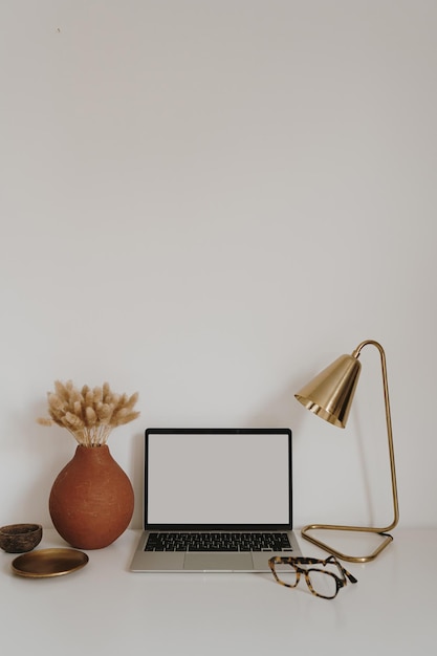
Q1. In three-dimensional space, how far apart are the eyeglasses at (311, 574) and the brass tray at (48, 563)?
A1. 0.46m.

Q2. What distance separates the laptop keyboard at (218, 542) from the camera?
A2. 1.76m.

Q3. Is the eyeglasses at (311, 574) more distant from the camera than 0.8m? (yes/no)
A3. Yes.

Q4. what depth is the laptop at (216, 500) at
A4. 1.84m.

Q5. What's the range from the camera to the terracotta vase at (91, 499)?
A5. 1.74m.

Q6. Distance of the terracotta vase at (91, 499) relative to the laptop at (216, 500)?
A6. 0.25m.

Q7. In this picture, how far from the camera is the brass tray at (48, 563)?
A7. 1.67m.

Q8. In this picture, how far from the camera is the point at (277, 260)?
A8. 1.91m.

